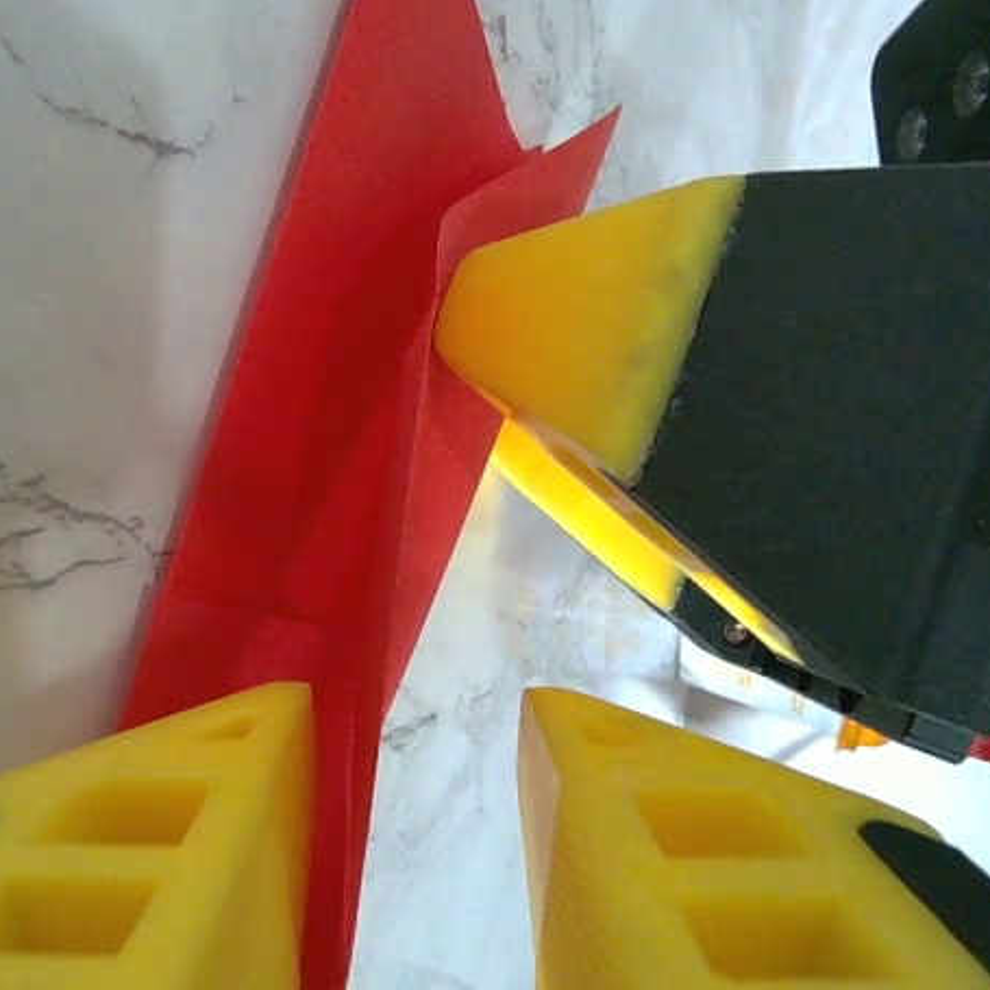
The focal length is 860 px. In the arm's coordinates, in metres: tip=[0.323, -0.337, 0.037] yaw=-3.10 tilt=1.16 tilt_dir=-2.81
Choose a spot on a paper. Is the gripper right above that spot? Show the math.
Paper: pixel (351, 427)
Where the gripper would land: (242, 682)
Gap right in the picture ≈ 0.024 m
Gap up in the picture ≈ 0.027 m
Picture right, in the arm's axes = (cos(yaw), sin(yaw)) = (cos(-3.10), sin(-3.10)) = (-0.999, -0.042)
Picture up, in the arm's axes = (-sin(yaw), cos(yaw)) = (0.042, -0.999)
Move = gap right × picture right + gap up × picture up = 0.024 × (-0.999, -0.042) + 0.027 × (0.042, -0.999) = (-0.023, -0.028) m
Target = tip + move = (0.323, -0.337) + (-0.023, -0.028) = (0.300, -0.365) m
Length of the move = √((-0.023)² + (-0.028)²) = 0.036 m
Lined up (within 0.02 m)? 0.036 ≥ 0.02, so no
